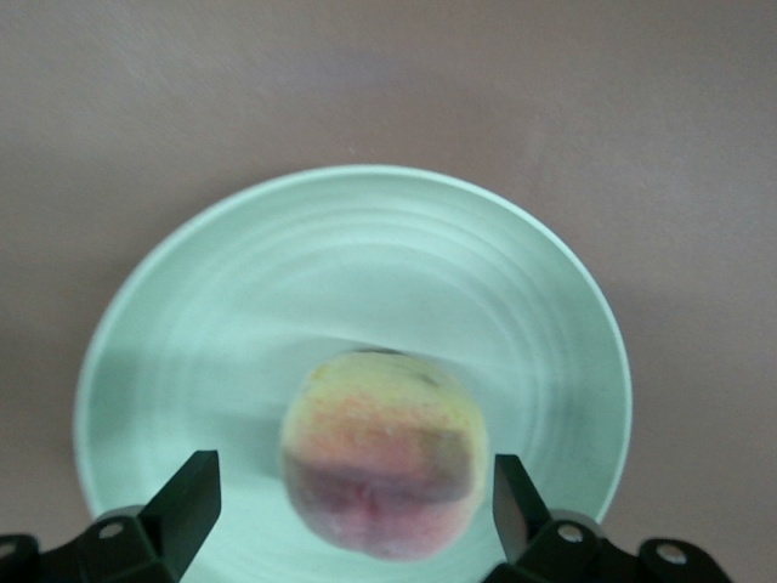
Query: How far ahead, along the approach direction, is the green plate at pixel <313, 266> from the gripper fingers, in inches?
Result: roughly 1.6 inches
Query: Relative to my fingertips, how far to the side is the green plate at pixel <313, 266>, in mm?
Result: 21 millimeters to the left
